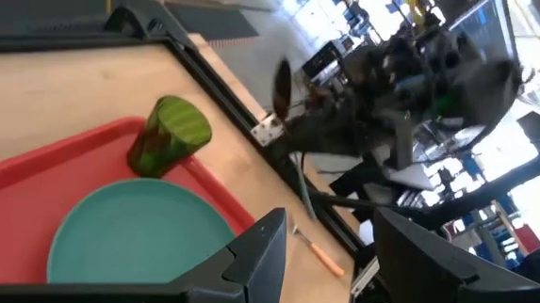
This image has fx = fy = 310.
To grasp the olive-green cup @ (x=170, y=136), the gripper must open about 75 mm.
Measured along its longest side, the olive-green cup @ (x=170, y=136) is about 125 mm.
